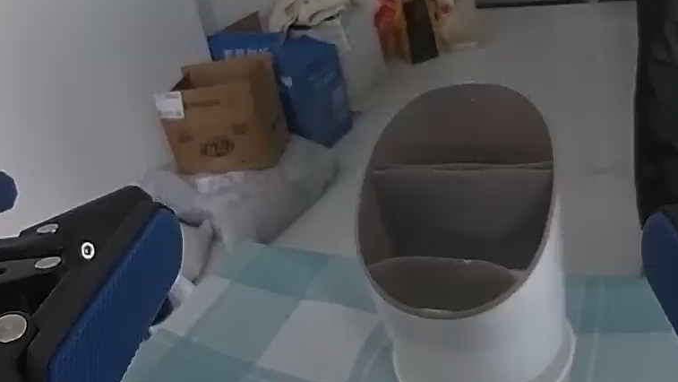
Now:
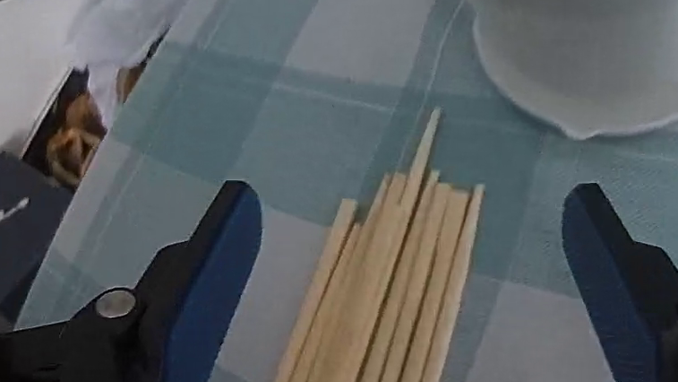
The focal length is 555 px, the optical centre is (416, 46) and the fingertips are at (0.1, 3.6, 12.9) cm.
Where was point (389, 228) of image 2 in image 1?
out of view
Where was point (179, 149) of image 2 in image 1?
out of view
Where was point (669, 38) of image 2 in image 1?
[508, 362]
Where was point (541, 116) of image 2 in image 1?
out of view
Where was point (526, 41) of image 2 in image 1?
[421, 362]
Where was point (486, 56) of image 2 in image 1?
[399, 373]
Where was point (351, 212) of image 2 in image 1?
out of view
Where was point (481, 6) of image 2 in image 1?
[397, 342]
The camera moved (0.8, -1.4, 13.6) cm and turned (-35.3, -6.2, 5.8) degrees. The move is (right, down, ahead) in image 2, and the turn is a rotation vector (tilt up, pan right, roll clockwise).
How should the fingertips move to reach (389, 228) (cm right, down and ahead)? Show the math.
In image 1: out of view, so can't triangulate
Estimated depth ~ 20.6 cm
Right of the camera ~ -1.0 cm
Down from the camera ~ 7.0 cm
From the fingertips = (right, down, depth) - fingertips = (-1.0, 7.0, 20.6) - (0.1, 3.6, 12.9) = (-1.1, 3.4, 7.7) cm
Would the fingertips close on that exact spot? no
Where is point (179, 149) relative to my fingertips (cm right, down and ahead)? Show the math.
In image 1: out of view, so can't triangulate
Estimated depth ~ 26.5 cm
Right of the camera ~ -12.3 cm
Down from the camera ~ 5.3 cm
From the fingertips = (right, down, depth) - fingertips = (-12.3, 5.3, 26.5) - (0.1, 3.6, 12.9) = (-12.4, 1.7, 13.6) cm
Would the fingertips close on that exact spot? no
